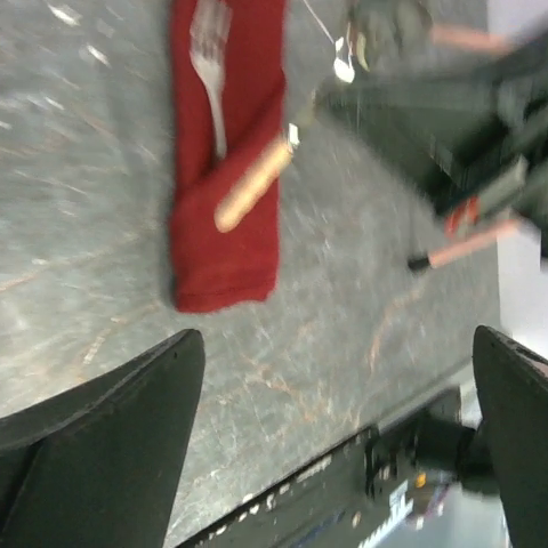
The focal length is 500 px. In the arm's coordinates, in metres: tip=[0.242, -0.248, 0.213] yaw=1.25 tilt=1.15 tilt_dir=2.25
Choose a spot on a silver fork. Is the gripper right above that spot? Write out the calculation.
Silver fork: at (218, 23)
Going straight down, the gripper lands at: (59, 307)
Error right in the picture ≈ 0.095 m
Error up in the picture ≈ 0.191 m
Picture right, in the arm's axes = (cos(yaw), sin(yaw)) = (cos(1.25), sin(1.25)) = (0.315, 0.949)
Picture up, in the arm's axes = (-sin(yaw), cos(yaw)) = (-0.949, 0.315)
Move = error right × picture right + error up × picture up = 0.095 × (0.315, 0.949) + 0.191 × (-0.949, 0.315) = (-0.151, 0.150) m
New position = tip + move = (0.242, -0.248) + (-0.151, 0.150) = (0.091, -0.098) m
Length of the move = √((-0.151)² + 0.150²) = 0.213 m
Lined up (within 0.02 m)? 0.213 ≥ 0.02, so no
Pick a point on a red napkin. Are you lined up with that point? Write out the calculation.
Red napkin: at (225, 263)
Going straight down, the gripper lands at: (59, 307)
Error right in the picture ≈ 0.096 m
Error up in the picture ≈ 0.026 m
Picture right, in the arm's axes = (cos(yaw), sin(yaw)) = (cos(1.25), sin(1.25)) = (0.315, 0.949)
Picture up, in the arm's axes = (-sin(yaw), cos(yaw)) = (-0.949, 0.315)
Move = error right × picture right + error up × picture up = 0.096 × (0.315, 0.949) + 0.026 × (-0.949, 0.315) = (0.006, 0.099) m
New position = tip + move = (0.242, -0.248) + (0.006, 0.099) = (0.248, -0.149) m
Length of the move = √(0.006² + 0.099²) = 0.099 m
Lined up (within 0.02 m)? 0.099 ≥ 0.02, so no
